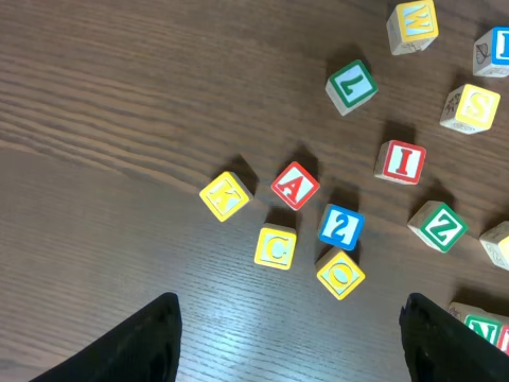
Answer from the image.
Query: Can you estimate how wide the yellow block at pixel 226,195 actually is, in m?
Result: Around 0.033 meters, I'd say.
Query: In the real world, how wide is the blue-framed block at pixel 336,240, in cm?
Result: Looks like 3.2 centimeters.
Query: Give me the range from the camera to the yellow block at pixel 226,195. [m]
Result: I'd say 0.276 meters.
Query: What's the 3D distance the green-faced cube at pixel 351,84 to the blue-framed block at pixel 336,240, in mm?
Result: Straight line: 125 millimeters.
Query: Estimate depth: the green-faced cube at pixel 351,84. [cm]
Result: It's roughly 27.4 centimeters from the lens.
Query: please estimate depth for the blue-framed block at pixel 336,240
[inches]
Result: About 10.9 inches from the camera.
